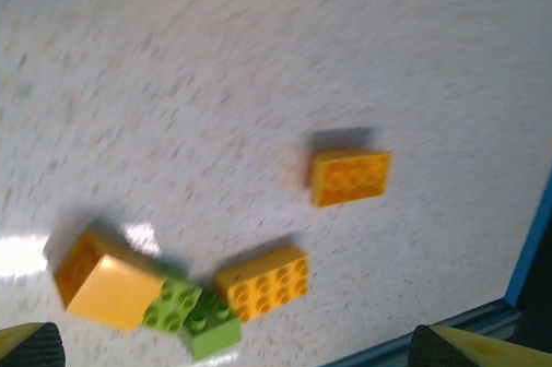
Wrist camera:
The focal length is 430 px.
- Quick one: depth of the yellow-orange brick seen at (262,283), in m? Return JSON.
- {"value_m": 0.268}
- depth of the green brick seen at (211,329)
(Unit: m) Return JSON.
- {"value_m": 0.246}
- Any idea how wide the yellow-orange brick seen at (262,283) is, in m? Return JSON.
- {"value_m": 0.036}
